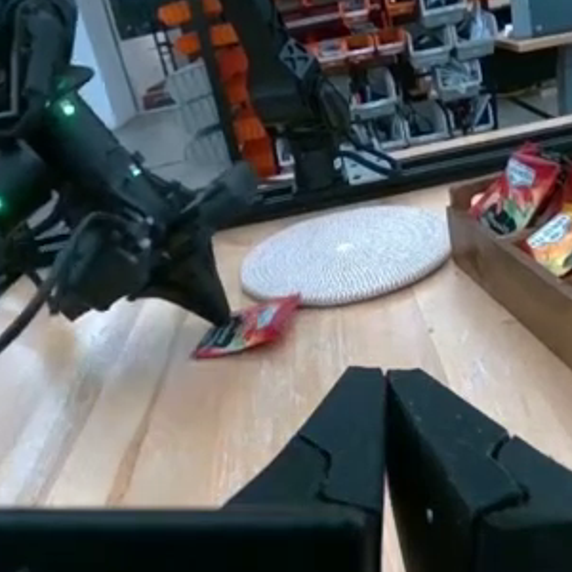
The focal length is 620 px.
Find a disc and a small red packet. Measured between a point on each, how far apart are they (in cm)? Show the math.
Disc: at (359, 252), depth ≈ 56.3 cm
Small red packet: at (256, 326), depth ≈ 47.4 cm
Gap in the image plane ≈ 10.3 cm
Depth gap = 56.3 − 47.4 = 8.9 cm
Straight-line distance = √(gap in the image plane² + depth gap²) = √(10.3² + 8.9²) = 13.6 cm
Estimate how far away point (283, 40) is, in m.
0.610
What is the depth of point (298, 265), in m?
0.563
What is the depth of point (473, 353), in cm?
39.4
